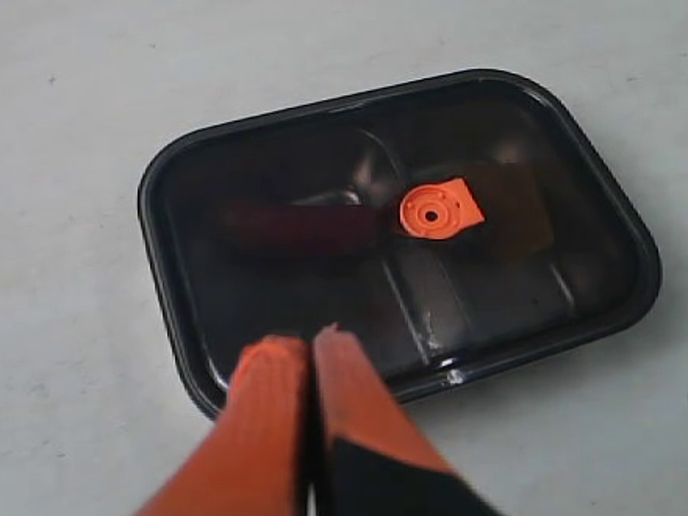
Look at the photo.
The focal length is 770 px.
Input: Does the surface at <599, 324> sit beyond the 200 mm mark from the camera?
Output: Yes.
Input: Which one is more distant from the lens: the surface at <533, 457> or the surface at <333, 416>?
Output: surface at <533, 457>
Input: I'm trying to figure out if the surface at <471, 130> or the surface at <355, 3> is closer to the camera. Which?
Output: surface at <471, 130>
